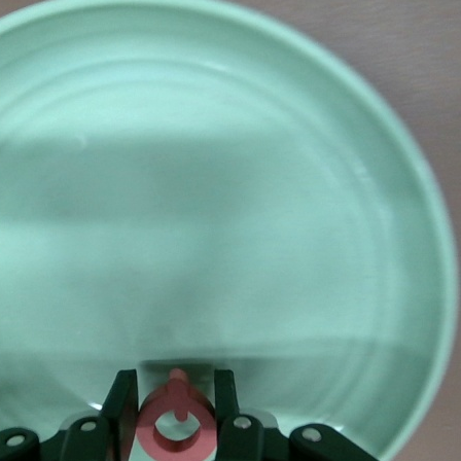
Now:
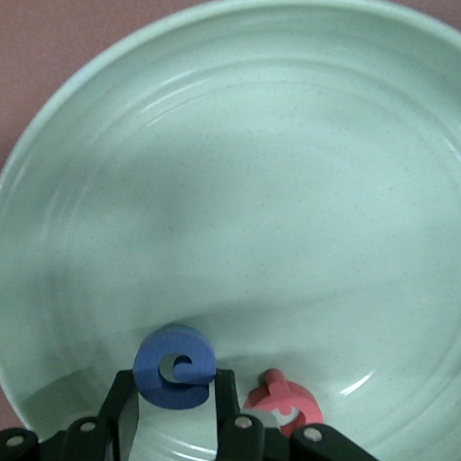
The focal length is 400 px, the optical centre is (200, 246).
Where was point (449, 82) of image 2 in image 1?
[340, 111]
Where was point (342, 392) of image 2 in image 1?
hidden
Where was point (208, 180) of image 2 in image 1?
[107, 171]
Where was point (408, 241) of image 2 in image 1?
[300, 267]
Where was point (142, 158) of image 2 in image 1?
[45, 138]
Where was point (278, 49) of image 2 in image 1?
[179, 51]
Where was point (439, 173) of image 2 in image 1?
[336, 203]
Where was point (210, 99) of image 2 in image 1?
[115, 90]
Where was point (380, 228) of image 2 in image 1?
[273, 250]
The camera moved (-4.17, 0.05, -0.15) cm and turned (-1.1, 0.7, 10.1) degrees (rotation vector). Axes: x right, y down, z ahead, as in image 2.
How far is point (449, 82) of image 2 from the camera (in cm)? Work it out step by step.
Same point in image 1: (340, 111)
Lens distortion: small
With the camera's turn undone = (340, 111) rotated by (1.1, -0.7, -10.1) degrees = (309, 81)
Shift in x = 309 - 449 = -140 px
Pixels from centre = 309 - 200 = 109 px
Depth = (focal length * move right - pixels from centre * move ahead) / shift = (400 * (-4.17) - 109 * (-0.15)) / (-140) = (-1668 - (-16.35)) / (-140) = -1651.65 / (-140) = 11.8 cm
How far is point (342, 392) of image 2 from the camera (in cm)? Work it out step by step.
Same point in image 1: hidden, so can't triangulate
Depth by eye ~ 16.7 cm
